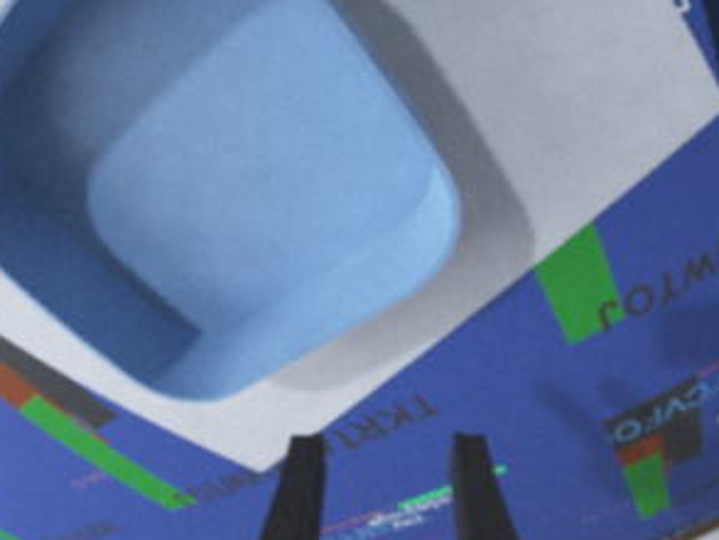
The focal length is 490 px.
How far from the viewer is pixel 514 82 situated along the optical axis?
6.84 inches

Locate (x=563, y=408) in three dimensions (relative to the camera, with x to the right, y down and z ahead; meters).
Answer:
(0.134, 0.091, 0.291)

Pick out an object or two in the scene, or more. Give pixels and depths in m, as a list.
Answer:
- tray (190, 146): 0.184 m

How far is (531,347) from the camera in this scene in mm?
257

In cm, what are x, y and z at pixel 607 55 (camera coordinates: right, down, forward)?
(9.7, -8.9, 16.5)

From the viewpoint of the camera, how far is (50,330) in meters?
0.241

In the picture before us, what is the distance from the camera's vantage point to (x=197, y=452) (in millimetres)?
309

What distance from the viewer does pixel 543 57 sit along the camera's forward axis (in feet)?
0.549

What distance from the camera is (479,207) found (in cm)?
20.6

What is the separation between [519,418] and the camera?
11.60 inches

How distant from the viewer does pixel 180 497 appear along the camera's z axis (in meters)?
0.347
